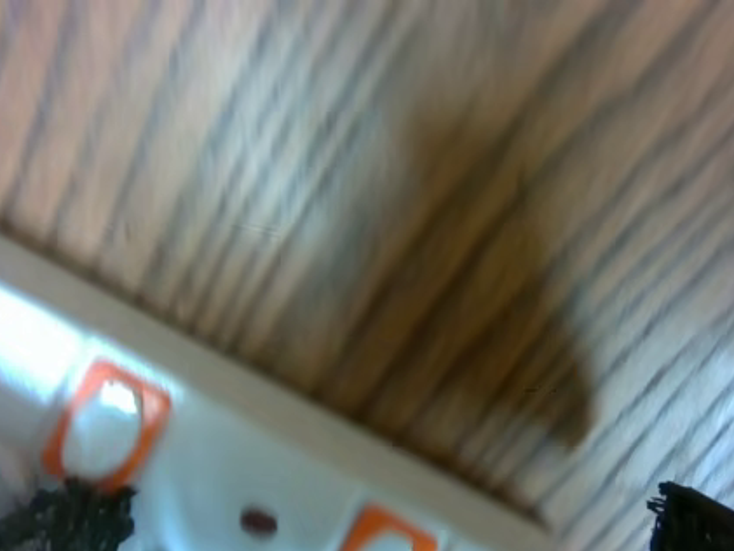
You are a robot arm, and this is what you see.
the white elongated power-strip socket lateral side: Left.
